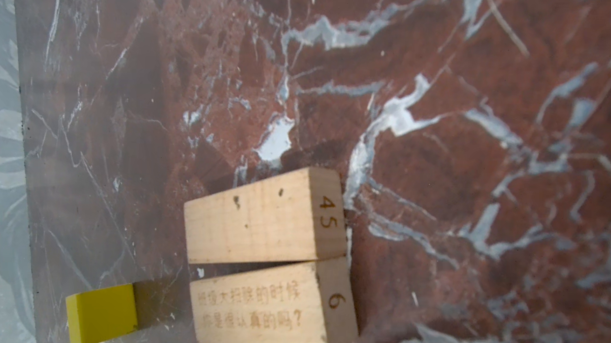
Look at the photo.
1. What depth would a depth sensor at the camera report for the engraved tan plank at pixel <278, 218>?
9.7 centimeters.
2. I'm about to grab the engraved tan plank at pixel <278, 218>. How wide is it?
Probably around 2.4 centimeters.
